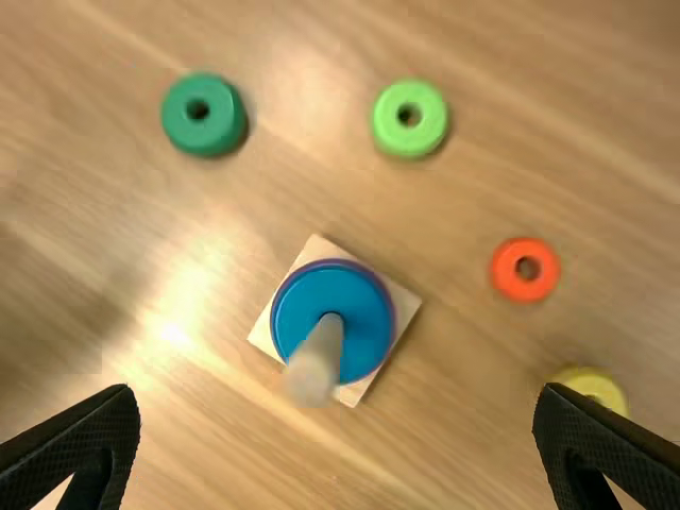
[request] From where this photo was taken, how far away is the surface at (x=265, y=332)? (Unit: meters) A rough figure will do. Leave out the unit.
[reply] 0.27
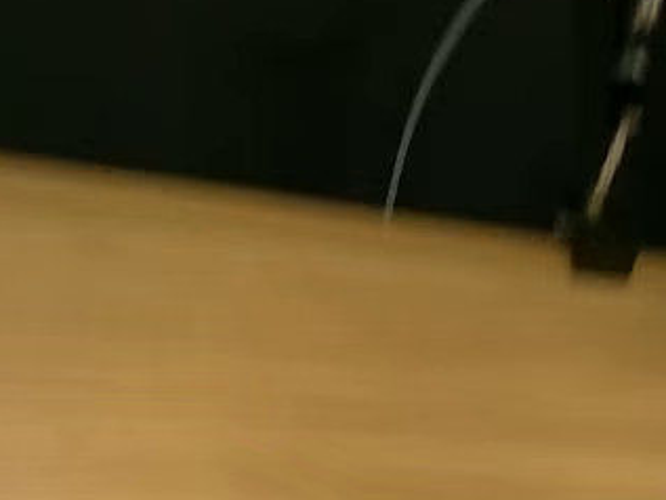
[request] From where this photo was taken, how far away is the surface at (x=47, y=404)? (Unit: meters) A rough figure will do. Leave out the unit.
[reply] 0.42
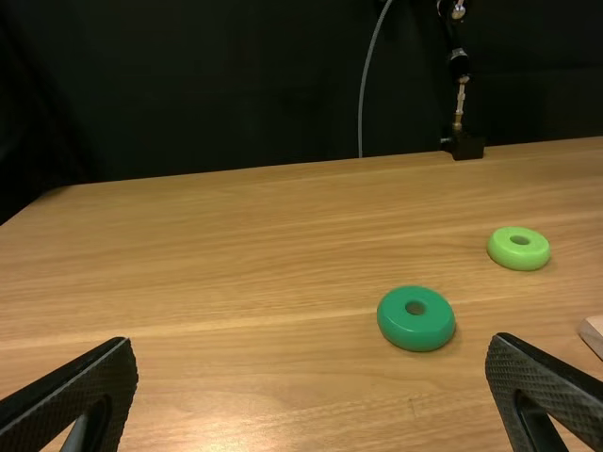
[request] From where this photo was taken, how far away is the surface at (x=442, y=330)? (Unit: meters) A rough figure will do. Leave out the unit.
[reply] 0.26
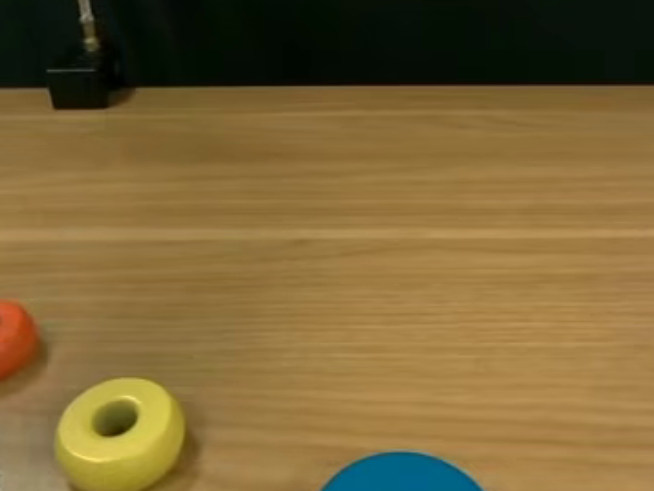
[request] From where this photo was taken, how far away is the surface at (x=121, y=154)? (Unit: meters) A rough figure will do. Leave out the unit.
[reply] 0.51
